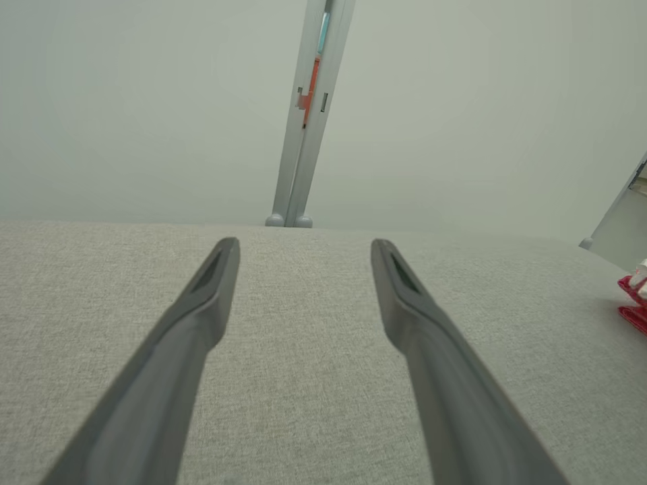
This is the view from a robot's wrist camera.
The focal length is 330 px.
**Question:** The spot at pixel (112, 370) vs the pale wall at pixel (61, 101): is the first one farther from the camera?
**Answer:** No

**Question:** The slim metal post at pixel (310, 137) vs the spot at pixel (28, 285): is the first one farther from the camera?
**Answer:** Yes

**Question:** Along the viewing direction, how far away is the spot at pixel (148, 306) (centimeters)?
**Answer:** Along the camera's viewing axis, the spot at pixel (148, 306) is 23.7 cm out.

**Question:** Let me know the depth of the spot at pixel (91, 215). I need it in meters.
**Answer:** Seen from the camera, the spot at pixel (91, 215) lies at a depth of 0.591 m.

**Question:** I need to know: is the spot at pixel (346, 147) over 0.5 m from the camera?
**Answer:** Yes

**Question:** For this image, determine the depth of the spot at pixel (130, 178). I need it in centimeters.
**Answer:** Measured from the camera, the spot at pixel (130, 178) is 57.9 cm away.

